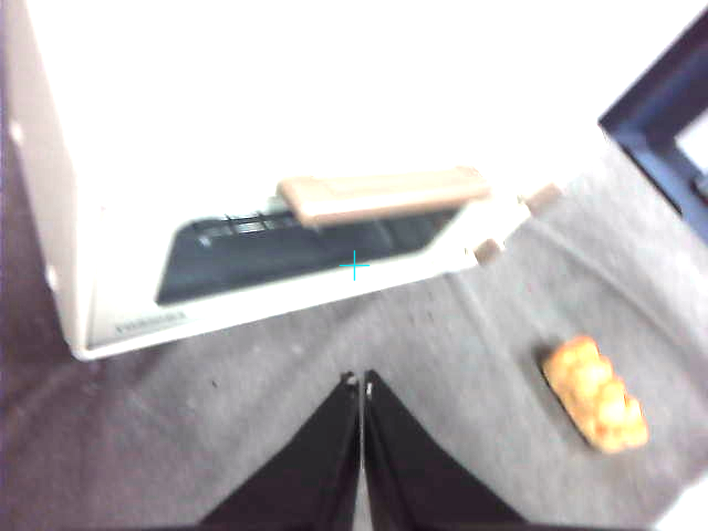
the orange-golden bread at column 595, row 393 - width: 57 millimetres
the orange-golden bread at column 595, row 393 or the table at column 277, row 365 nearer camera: The table
